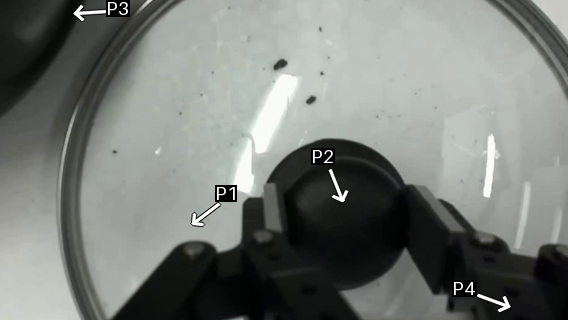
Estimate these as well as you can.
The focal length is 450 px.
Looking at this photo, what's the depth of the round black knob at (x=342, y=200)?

around 16.5 cm

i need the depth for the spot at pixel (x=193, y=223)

around 22.0 cm

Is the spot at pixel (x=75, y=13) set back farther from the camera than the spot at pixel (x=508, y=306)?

yep

